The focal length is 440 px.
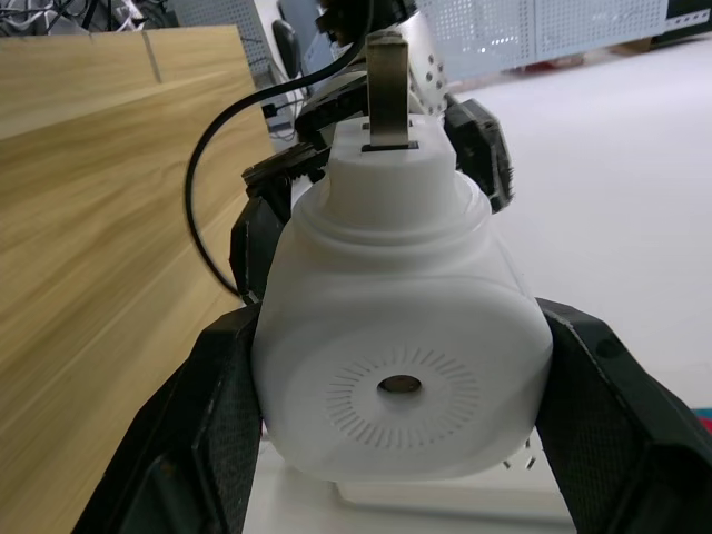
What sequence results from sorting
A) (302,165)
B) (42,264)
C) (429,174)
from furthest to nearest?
(42,264) > (302,165) > (429,174)

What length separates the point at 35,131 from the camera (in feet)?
0.911

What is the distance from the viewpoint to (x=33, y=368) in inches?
10.34

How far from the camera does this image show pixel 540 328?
0.245ft

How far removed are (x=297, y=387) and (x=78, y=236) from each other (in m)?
0.299

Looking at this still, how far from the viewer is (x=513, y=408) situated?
0.273 feet

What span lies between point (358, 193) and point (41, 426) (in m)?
0.295

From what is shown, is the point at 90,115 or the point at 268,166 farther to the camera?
the point at 90,115

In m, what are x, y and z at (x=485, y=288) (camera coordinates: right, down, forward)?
(0.021, 0.003, 0.072)

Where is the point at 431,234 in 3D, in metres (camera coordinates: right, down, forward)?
(0.012, -0.006, 0.072)

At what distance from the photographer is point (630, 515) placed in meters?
0.062

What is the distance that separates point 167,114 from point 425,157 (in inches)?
16.73

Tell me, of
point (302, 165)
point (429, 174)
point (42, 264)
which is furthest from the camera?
point (42, 264)

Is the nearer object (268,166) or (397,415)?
(397,415)

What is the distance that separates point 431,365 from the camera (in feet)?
0.258

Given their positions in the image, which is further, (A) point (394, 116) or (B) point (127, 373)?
(B) point (127, 373)

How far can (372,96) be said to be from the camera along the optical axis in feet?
0.249

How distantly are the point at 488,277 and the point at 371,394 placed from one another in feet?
0.102

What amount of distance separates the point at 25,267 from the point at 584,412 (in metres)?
0.313

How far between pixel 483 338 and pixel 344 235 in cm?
3.0

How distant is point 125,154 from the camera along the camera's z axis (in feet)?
1.184

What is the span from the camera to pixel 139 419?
63 millimetres

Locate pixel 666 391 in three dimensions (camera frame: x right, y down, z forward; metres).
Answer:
(0.046, 0.018, 0.064)
